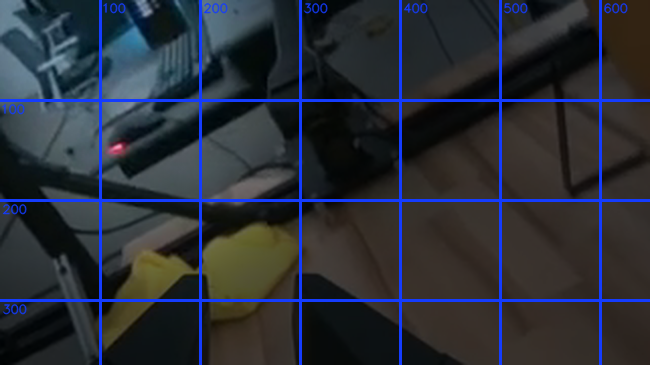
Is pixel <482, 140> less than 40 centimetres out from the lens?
no
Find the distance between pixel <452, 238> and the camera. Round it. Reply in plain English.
Maybe 68 centimetres.
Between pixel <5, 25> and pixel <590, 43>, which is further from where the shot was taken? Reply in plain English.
That would be pixel <5, 25>.
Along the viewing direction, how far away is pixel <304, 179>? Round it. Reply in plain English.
It's 86 centimetres away.
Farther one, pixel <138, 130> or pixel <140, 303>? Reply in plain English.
It's pixel <138, 130>.
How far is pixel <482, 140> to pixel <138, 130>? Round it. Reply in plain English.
My estimate is 67 centimetres.
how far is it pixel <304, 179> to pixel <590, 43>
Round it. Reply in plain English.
I get 37 centimetres.
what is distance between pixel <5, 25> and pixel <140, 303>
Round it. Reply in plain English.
533 centimetres
